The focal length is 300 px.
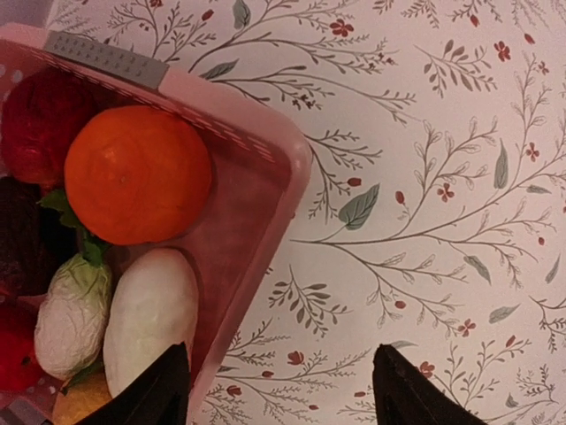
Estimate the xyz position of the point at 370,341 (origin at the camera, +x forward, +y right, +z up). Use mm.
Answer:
(188, 62, -91)

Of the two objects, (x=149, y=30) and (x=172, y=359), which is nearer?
(x=172, y=359)

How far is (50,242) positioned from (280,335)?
168mm

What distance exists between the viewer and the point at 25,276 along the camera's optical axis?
14.6 centimetres

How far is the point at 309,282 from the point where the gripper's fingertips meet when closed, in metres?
0.10

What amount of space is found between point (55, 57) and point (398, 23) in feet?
0.69

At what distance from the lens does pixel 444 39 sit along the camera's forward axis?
0.548 feet

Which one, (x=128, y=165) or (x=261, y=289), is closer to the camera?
(x=128, y=165)

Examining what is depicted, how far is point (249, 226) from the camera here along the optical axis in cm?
18.4

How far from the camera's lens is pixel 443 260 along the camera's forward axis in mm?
180

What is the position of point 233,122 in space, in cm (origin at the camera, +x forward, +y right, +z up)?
(10.0, -1.6, 2.9)

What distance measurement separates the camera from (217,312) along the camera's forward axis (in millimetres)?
189

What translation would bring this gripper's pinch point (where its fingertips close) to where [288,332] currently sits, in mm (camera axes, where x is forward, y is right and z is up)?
(97, 5, -31)

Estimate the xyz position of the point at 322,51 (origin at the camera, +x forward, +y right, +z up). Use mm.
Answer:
(175, 27, 100)

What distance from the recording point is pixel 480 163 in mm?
173

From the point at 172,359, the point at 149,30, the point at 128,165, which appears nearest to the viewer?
the point at 172,359

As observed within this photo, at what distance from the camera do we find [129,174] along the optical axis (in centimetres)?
12.7

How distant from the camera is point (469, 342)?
0.18 meters

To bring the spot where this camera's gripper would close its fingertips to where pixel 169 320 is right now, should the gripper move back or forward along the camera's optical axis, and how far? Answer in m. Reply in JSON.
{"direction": "forward", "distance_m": 0.054}

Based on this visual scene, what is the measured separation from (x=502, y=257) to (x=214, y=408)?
0.817 ft

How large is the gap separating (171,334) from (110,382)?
0.193ft

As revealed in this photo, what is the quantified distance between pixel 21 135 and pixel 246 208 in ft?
0.47

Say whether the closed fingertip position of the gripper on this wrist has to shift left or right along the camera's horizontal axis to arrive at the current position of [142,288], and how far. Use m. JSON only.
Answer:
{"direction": "left", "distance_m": 0.074}

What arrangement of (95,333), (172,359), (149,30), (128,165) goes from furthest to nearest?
1. (149,30)
2. (95,333)
3. (128,165)
4. (172,359)

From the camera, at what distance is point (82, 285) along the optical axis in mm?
157

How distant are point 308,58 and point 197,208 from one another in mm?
115

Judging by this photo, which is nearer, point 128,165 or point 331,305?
point 128,165
